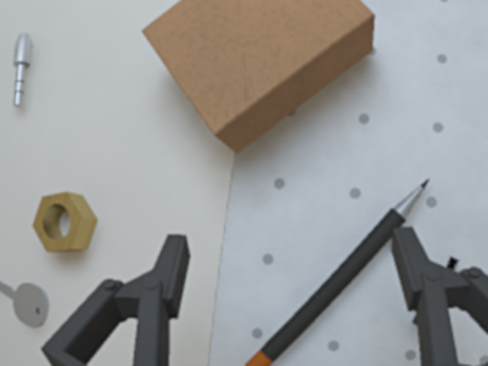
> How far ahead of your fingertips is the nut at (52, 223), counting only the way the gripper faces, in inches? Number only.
2.4
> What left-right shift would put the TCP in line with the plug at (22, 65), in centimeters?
17.6 left
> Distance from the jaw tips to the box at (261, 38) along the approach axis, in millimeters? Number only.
76
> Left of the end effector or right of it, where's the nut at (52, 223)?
left
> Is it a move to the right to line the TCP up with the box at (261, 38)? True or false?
false
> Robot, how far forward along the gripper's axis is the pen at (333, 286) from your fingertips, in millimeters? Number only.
21
